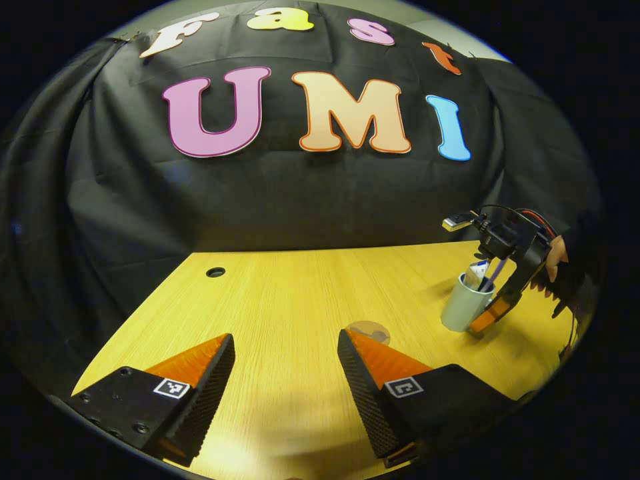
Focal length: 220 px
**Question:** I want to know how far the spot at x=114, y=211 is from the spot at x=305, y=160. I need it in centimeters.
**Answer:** 61

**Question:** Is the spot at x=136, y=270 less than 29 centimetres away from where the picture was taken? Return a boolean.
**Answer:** False

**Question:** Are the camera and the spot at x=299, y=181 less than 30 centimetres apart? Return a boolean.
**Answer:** False

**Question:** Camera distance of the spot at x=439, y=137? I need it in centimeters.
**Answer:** 58

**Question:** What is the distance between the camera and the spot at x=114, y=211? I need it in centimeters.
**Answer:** 42

